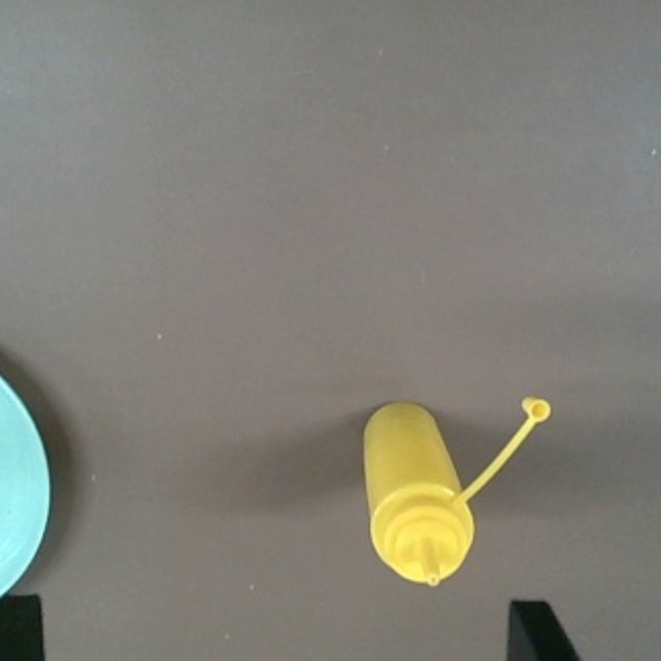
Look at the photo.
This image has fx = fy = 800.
(1) What's the lateral misalignment of the yellow squeeze bottle located at (422, 520) relative to the jaws? No need to be exact. Reply in plain English.
Solution: The off-center distance of the yellow squeeze bottle located at (422, 520) from the gripper centerline is 52mm to the right.
(2) Could you estimate how far the yellow squeeze bottle located at (422, 520) is from the camera? No need to be exact. Reply in plain English.
Solution: The distance between the camera and the yellow squeeze bottle located at (422, 520) comes out to 354mm.
